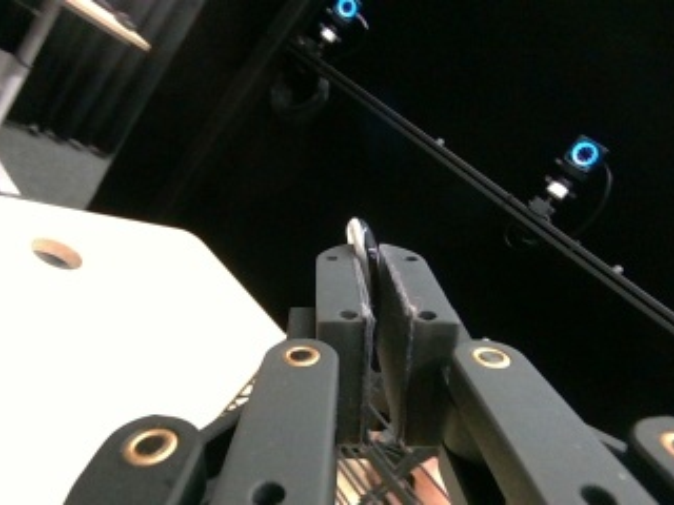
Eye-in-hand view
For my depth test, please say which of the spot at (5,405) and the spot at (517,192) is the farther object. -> The spot at (517,192)
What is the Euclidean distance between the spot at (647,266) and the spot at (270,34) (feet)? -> Roughly 4.2 feet
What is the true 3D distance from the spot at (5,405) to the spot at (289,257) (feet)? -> Roughly 4.1 feet
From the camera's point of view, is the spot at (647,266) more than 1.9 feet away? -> Yes
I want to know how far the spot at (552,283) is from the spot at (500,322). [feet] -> Roughly 0.5 feet
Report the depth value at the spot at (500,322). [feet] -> Roughly 4.0 feet
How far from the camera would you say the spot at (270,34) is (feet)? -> Roughly 4.9 feet
